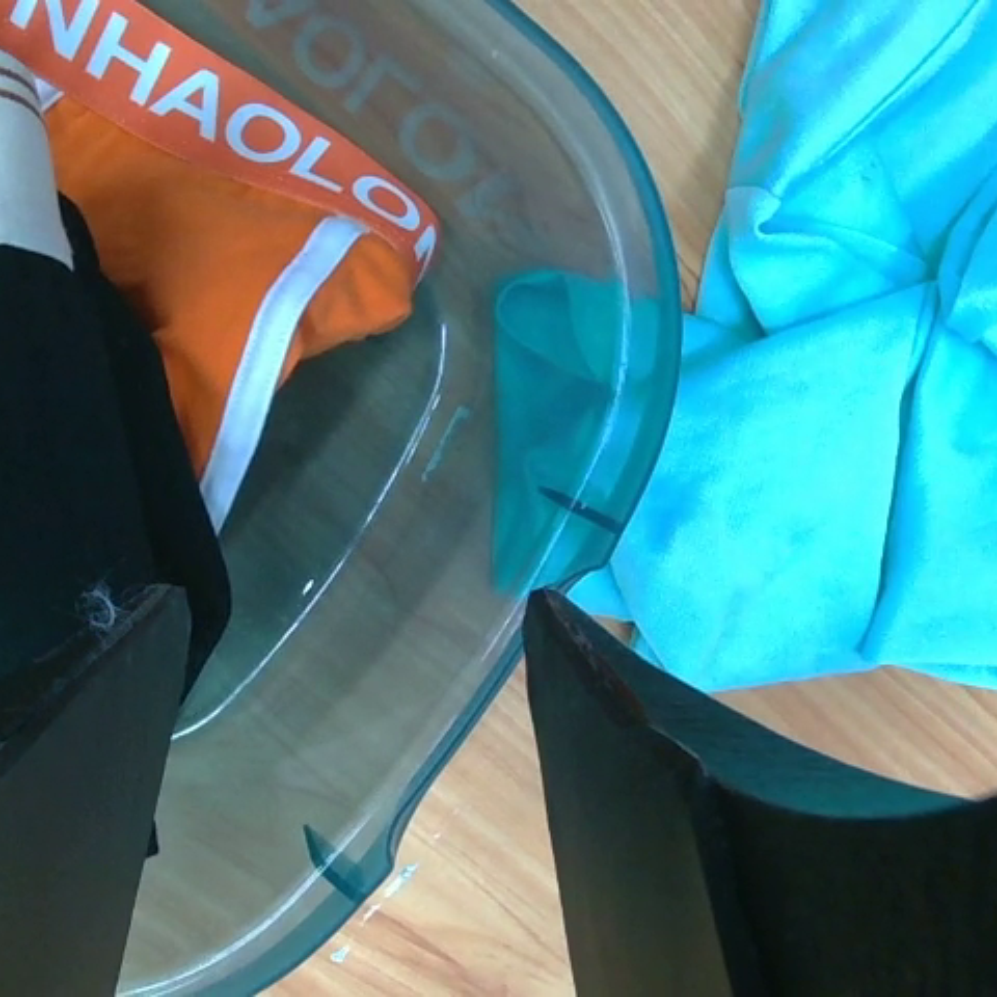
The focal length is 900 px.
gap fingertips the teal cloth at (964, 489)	0.206 metres
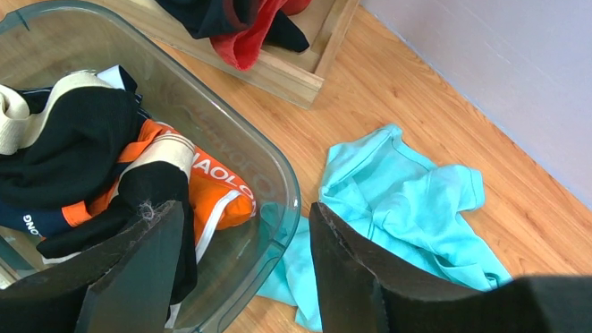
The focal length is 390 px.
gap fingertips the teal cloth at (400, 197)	0.329 metres
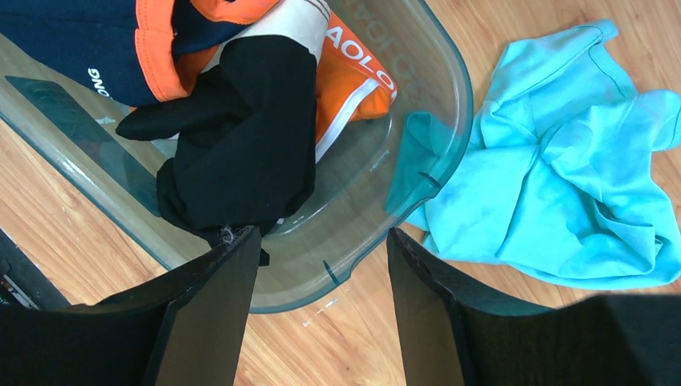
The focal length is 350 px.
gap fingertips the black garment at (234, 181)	0.093 metres
